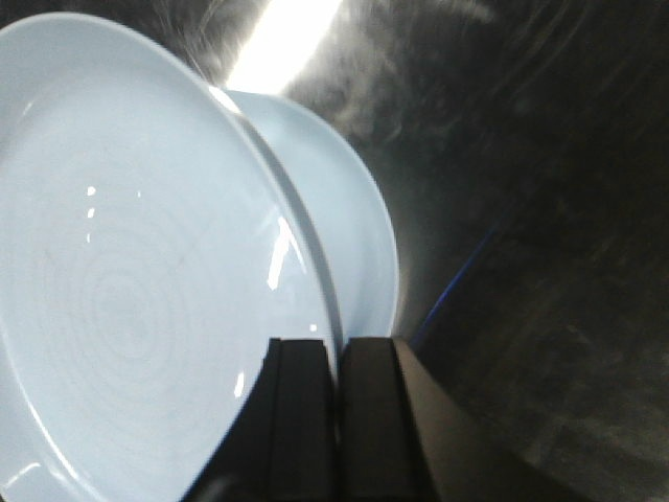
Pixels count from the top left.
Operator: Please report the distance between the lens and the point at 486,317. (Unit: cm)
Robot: about 25.8 cm
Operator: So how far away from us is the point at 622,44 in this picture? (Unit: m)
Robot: about 0.254 m
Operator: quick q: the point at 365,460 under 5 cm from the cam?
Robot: no
